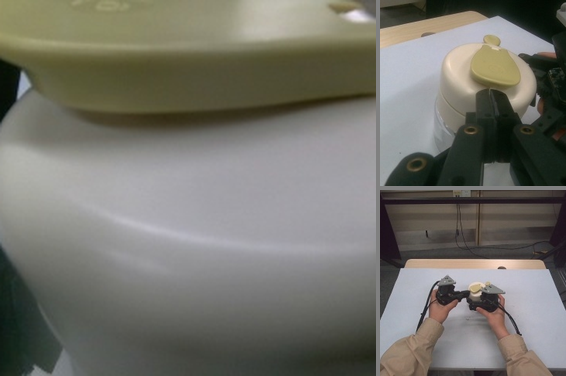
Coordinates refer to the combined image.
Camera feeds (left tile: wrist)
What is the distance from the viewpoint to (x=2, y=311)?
64mm

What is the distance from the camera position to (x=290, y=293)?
40 mm

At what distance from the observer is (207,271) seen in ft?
0.135

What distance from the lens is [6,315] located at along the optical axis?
0.064 metres

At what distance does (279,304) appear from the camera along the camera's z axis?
40 millimetres
